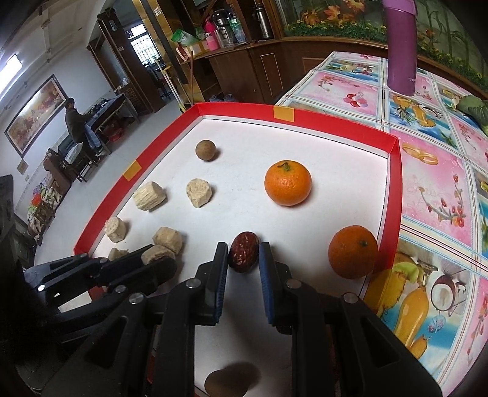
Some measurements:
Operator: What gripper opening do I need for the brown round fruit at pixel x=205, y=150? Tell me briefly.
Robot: That'd be about 2.2 cm.
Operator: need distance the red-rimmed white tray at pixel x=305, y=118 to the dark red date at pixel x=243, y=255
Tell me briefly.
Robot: I'd say 15.0 cm.
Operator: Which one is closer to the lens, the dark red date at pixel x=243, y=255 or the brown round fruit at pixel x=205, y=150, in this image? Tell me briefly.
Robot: The dark red date is nearer.
